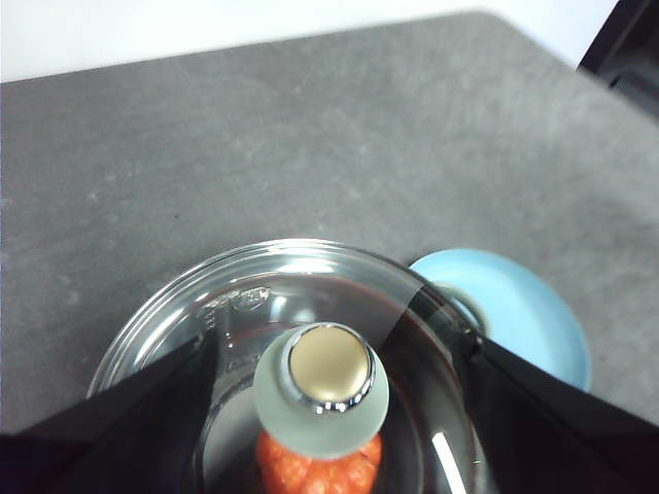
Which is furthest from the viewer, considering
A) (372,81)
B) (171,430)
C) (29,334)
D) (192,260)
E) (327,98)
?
(372,81)

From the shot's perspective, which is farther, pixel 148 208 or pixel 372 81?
pixel 372 81

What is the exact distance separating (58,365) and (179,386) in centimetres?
35.7

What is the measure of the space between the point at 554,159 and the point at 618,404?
37.8cm

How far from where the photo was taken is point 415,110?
0.722m

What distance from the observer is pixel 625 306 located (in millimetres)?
548

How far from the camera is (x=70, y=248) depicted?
1.520 feet

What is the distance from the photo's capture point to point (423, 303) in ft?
1.082

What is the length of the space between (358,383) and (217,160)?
16.74 inches

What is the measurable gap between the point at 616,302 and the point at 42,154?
0.680 metres

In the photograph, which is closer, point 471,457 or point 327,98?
point 471,457

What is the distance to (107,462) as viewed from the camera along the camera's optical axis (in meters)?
0.079

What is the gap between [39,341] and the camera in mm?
403

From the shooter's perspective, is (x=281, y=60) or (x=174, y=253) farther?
(x=281, y=60)

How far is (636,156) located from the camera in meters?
0.747

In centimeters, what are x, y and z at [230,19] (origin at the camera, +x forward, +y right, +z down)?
(70.3, -16.0, -34.3)

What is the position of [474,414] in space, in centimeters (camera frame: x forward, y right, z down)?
(11.8, 3.5, 4.2)

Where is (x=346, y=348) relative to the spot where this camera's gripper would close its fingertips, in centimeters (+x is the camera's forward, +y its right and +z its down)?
(9.9, 0.5, 2.3)

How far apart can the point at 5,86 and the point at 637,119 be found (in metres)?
0.973

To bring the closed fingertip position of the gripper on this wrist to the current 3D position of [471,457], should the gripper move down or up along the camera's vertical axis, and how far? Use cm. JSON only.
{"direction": "down", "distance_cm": 10.5}

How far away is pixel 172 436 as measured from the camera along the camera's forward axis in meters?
0.101

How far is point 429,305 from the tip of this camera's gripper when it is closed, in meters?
0.206

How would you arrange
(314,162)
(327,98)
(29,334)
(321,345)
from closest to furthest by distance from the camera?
(321,345)
(29,334)
(314,162)
(327,98)

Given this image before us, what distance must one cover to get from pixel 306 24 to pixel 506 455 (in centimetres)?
82.0

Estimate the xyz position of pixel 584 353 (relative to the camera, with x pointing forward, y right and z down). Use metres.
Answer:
(0.470, 0.247, 0.106)

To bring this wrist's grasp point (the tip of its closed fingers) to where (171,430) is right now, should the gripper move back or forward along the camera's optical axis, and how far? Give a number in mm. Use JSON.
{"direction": "back", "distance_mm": 32}

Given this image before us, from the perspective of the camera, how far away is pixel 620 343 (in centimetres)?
51.3
